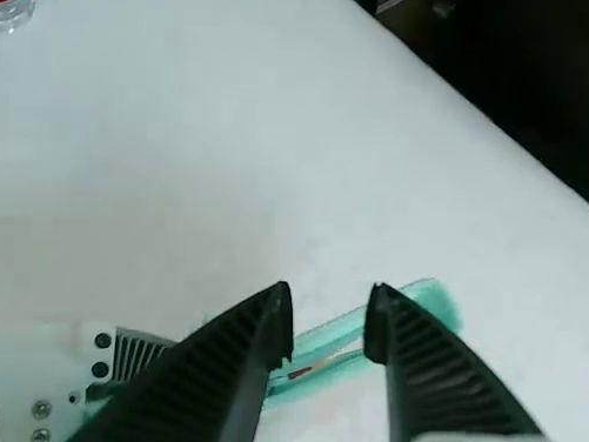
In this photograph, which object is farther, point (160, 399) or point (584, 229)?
point (584, 229)

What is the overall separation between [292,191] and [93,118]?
161mm

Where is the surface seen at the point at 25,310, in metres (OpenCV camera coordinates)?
(-0.171, 0.057, 0.350)

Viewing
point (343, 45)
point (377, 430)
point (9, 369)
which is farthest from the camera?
point (343, 45)

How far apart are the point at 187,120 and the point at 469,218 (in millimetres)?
246

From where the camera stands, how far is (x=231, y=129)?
43.3 cm

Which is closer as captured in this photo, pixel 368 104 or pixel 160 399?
pixel 160 399

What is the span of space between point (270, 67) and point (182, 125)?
9.8 cm

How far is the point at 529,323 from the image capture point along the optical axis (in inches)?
16.16

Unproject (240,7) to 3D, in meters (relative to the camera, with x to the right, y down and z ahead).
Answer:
(-0.049, -0.195, 0.487)

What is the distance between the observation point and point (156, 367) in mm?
101

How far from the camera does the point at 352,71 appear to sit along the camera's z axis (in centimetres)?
48.1

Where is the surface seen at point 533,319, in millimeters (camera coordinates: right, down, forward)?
(190, 78, 413)

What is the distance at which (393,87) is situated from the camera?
18.95 inches

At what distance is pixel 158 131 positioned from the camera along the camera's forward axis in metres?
0.420

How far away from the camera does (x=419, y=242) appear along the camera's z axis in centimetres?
42.1

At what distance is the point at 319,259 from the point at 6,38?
0.299 m

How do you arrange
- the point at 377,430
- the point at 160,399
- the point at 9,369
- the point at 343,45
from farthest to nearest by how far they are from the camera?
the point at 343,45 → the point at 377,430 → the point at 9,369 → the point at 160,399

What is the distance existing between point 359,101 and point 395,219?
116 millimetres

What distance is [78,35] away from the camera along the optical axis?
441 millimetres

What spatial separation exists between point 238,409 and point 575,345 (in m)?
0.395

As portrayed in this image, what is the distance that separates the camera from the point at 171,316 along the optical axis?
0.363m
